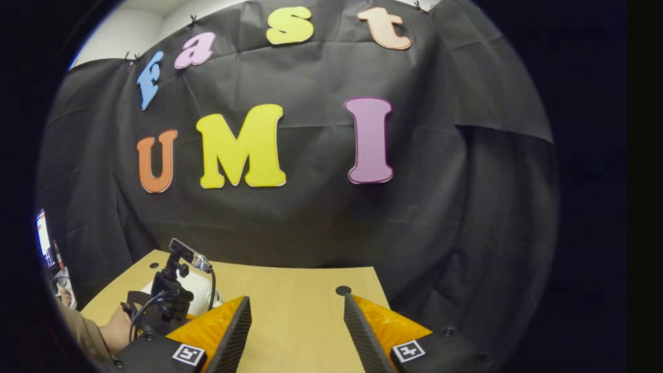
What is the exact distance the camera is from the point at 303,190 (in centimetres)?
77.1

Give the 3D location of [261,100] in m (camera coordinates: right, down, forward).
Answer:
(-0.234, -0.362, 0.737)

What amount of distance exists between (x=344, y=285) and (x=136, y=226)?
1.10 metres

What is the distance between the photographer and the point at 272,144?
756 mm

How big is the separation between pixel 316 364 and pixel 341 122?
815mm

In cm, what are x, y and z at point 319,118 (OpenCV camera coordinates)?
(-3.2, -26.8, 74.8)

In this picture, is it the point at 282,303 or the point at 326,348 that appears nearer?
the point at 326,348

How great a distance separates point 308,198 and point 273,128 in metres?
0.30

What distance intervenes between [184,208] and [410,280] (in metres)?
1.03

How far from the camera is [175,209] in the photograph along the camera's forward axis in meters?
0.81

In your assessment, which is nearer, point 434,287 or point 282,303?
point 282,303

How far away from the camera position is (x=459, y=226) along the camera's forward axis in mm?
836

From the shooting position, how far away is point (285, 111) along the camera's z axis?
74.3 cm

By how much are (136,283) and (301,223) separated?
29.46 inches

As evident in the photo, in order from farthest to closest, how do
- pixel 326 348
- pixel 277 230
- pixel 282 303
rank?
pixel 277 230
pixel 282 303
pixel 326 348

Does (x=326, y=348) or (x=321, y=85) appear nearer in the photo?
(x=326, y=348)

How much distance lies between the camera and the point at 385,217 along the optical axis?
80.8cm

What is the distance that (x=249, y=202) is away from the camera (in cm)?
78.5

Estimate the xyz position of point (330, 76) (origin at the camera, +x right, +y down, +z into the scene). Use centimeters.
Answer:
(1.3, -45.1, 73.2)

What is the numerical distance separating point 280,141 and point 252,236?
419 mm

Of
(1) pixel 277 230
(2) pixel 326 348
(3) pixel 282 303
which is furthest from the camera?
(1) pixel 277 230

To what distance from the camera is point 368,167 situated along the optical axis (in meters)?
0.77

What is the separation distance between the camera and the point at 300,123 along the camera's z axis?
2.456 feet
